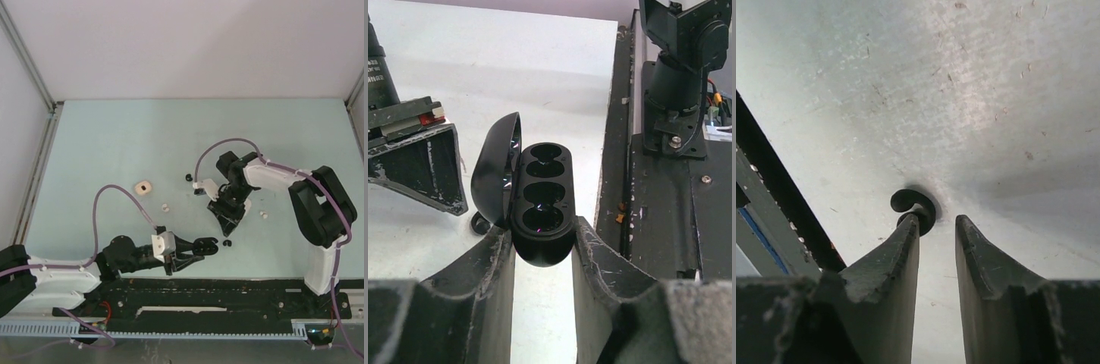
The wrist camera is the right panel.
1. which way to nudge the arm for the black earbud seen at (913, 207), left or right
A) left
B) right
A
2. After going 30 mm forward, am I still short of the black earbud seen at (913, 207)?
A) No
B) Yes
A
